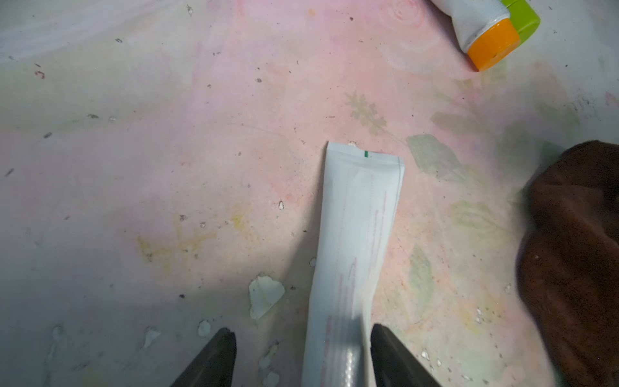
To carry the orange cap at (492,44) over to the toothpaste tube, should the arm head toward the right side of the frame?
no

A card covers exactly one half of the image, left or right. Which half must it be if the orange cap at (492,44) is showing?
left

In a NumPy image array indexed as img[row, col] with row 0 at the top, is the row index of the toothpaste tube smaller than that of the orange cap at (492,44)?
no

